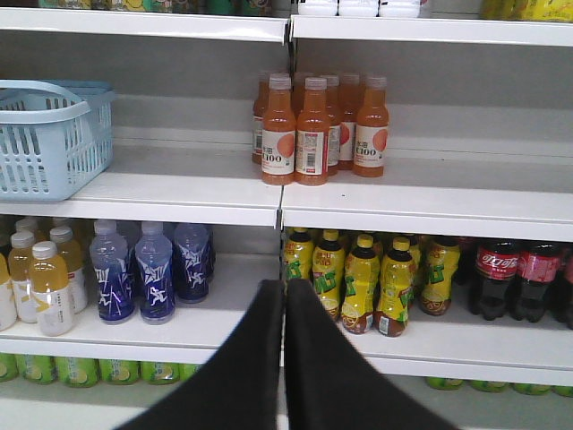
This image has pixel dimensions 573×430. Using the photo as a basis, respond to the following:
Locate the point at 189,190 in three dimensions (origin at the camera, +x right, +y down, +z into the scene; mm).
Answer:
(-174, -19, 806)

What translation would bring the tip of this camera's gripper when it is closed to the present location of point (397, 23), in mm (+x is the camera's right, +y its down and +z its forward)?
(156, -277, 499)

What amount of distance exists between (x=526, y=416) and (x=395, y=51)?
0.89 meters

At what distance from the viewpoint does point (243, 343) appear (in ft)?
0.28

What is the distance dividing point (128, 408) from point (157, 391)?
0.240ft

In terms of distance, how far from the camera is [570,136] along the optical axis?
1.01 metres

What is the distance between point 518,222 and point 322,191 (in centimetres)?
32.9

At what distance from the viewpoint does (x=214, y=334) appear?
0.89 meters

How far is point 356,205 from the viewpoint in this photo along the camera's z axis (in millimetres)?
764

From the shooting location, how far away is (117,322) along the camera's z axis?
2.982ft

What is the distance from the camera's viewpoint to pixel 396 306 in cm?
86.9

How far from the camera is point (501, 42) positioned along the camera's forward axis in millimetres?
616

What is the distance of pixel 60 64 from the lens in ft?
3.33

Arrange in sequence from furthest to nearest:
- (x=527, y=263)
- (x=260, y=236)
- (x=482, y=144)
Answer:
(x=260, y=236), (x=482, y=144), (x=527, y=263)

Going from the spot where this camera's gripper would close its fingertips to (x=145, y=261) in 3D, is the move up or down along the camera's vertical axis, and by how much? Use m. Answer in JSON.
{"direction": "down", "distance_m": 0.087}

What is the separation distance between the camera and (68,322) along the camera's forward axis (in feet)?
2.87

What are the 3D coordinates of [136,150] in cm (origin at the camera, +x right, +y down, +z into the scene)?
(-34.2, -11.8, 102.8)

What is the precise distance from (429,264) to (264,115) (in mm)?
458

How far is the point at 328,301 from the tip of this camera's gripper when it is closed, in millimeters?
812

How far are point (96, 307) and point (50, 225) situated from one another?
19.9 centimetres

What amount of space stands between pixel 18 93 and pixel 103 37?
0.24 meters

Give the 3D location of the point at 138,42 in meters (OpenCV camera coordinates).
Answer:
(-0.324, -0.351, 0.987)

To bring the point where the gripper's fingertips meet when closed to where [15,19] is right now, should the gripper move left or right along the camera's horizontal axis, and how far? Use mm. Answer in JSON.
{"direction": "left", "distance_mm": 386}

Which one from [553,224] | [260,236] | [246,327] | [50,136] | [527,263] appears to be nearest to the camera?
[246,327]

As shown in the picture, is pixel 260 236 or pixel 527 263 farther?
pixel 260 236

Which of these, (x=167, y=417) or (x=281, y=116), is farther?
(x=281, y=116)
